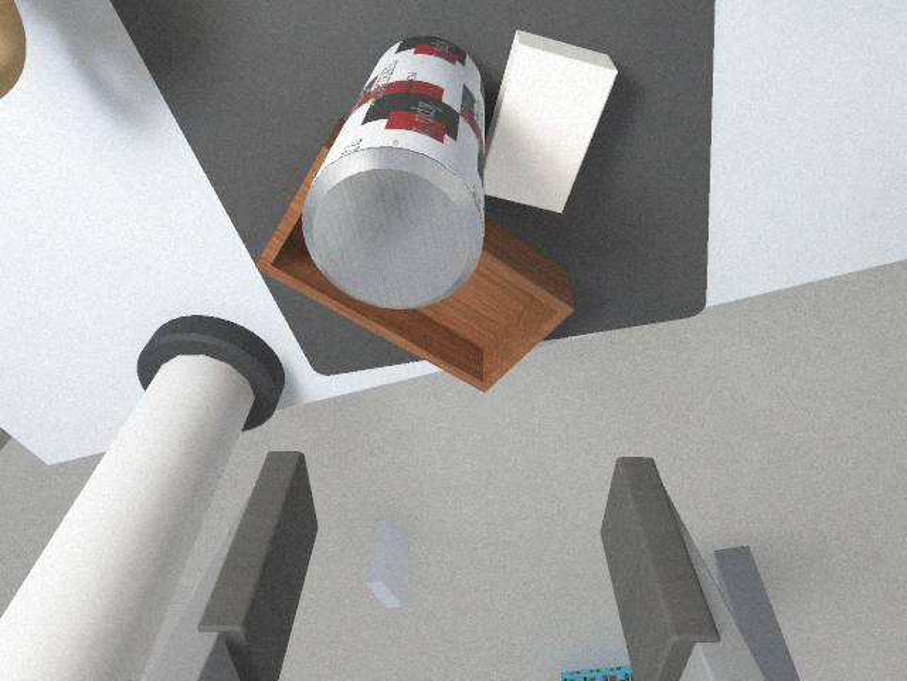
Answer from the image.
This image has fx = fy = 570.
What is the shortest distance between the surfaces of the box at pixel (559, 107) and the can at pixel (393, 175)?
0.2 inches.

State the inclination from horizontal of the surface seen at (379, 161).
44 degrees.

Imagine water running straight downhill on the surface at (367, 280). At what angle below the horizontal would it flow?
0 degrees.

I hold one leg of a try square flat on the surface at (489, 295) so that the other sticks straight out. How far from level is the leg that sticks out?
90 degrees.

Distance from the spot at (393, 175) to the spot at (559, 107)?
4.8 inches.

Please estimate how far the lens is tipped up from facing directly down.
40 degrees.

